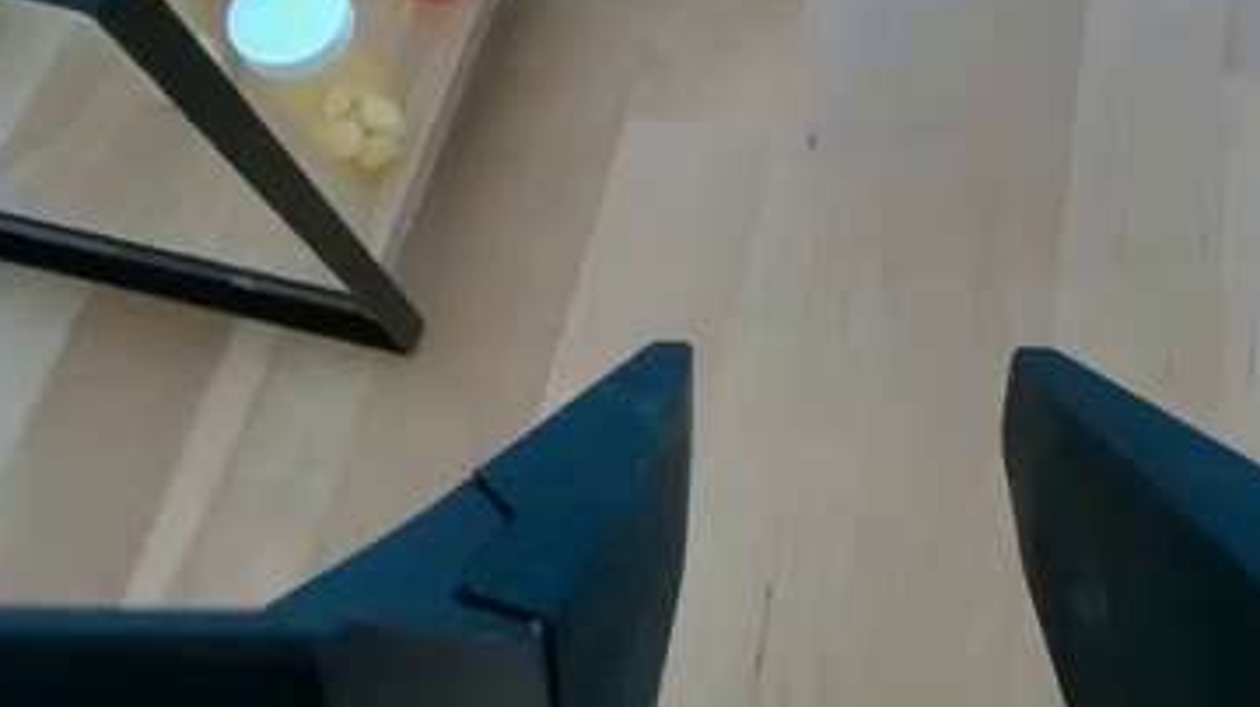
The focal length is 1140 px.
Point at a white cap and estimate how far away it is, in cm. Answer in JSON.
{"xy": [288, 12], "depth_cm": 25.6}
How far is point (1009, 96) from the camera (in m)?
0.376
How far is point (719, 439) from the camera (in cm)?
32.3
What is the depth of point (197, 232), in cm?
29.8
